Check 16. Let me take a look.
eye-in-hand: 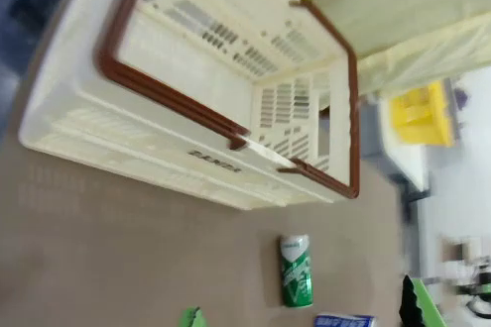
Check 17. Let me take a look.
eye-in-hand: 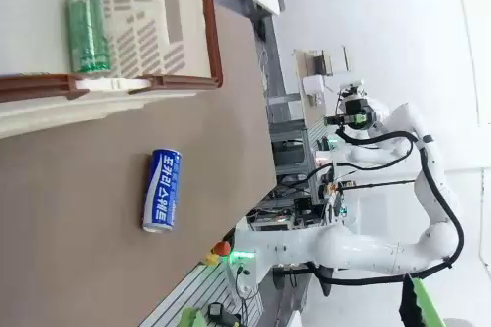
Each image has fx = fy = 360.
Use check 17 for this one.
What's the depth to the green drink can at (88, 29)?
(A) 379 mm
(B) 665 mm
(A)
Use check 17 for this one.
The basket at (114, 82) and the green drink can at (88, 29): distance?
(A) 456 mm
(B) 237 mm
(B)
